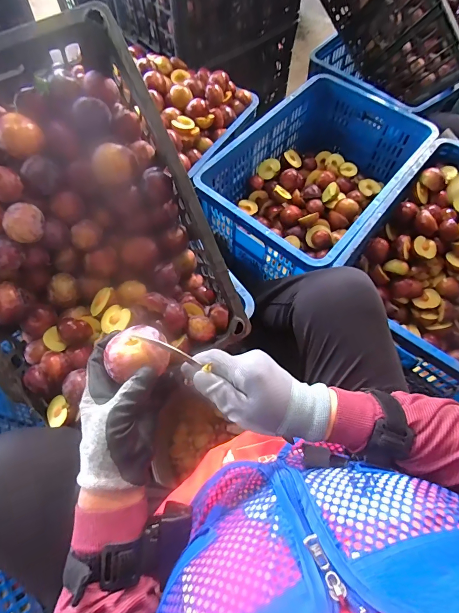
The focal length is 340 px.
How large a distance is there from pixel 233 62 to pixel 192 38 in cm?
16.7

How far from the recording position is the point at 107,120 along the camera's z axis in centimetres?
48.3

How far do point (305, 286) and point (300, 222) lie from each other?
38.4cm

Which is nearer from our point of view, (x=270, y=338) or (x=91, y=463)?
(x=91, y=463)

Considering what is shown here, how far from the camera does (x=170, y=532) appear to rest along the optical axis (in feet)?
1.059

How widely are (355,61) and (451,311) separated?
2.680 feet

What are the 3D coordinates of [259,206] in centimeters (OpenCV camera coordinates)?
(8.1, -27.3, 92.8)

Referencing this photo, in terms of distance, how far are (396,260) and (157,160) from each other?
1.856 feet

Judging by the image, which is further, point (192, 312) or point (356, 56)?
point (356, 56)

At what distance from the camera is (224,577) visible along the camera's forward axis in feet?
0.788

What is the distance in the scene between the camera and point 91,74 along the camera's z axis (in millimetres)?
481

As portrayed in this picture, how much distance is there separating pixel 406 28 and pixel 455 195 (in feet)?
1.638

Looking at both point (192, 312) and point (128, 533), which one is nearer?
point (128, 533)

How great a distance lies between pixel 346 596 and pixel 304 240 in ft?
2.566

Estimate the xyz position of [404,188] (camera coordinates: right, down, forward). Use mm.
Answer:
(389, -263, 759)

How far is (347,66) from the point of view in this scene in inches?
43.57

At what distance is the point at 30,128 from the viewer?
46.3cm

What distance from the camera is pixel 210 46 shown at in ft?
2.978

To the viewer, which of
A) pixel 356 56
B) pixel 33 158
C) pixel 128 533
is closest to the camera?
pixel 128 533

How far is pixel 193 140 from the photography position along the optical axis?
775mm

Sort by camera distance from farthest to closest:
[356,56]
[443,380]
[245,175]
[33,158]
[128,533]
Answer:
[356,56], [245,175], [443,380], [33,158], [128,533]

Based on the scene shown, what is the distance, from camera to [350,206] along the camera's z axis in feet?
2.919

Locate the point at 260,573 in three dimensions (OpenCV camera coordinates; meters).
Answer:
(0.021, 0.180, 0.230)
